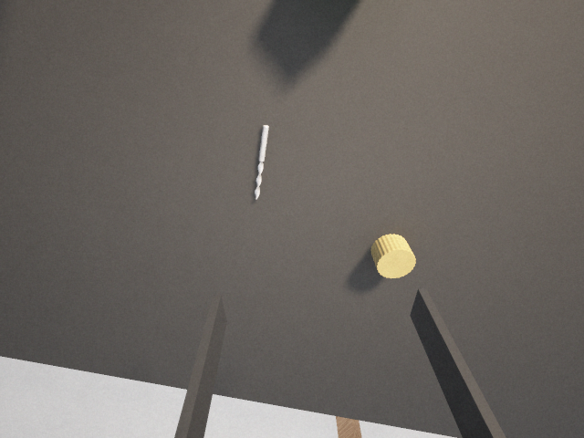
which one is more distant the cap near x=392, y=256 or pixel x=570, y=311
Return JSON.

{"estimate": "pixel x=570, y=311"}

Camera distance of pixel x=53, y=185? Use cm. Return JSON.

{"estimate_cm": 21.6}

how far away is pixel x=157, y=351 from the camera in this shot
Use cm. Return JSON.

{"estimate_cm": 33.2}

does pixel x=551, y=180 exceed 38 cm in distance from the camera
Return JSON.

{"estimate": false}

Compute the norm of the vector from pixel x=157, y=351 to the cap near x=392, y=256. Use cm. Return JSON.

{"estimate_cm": 28.4}

